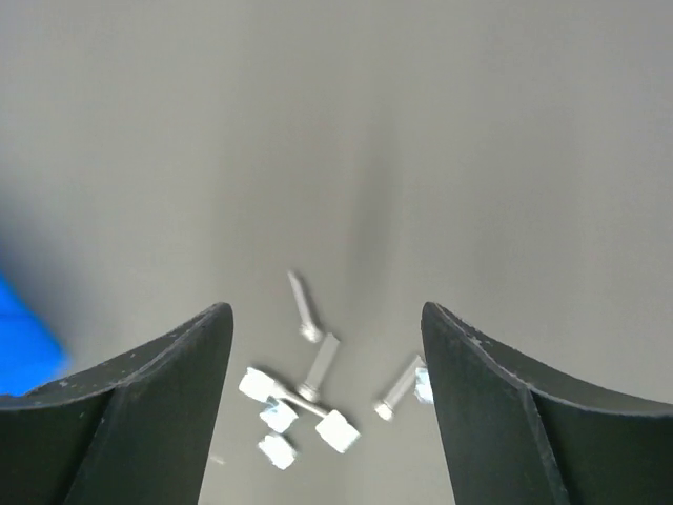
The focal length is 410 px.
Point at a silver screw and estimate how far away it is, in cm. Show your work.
Position in the image: (309, 389)
Opposite edges: (305, 398), (336, 339)
Apparent span = sqrt((336 - 305)^2 + (398 - 339)^2) = 67 px
Actual span: about 4.9 cm
Depth = focal length * actual span / apparent span = 410 * 4.9 / 67 = 30.0 cm
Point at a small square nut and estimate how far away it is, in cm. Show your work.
Position in the image: (334, 430)
Opposite edges: (324, 418), (350, 445)
Apparent span = sqrt((350 - 324)^2 + (445 - 418)^2) = 37 px
Actual span: about 2.7 cm
Depth = focal length * actual span / apparent span = 410 * 2.7 / 37 = 29.9 cm
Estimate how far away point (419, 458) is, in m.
0.285
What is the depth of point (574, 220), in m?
0.279
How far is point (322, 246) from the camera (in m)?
0.305
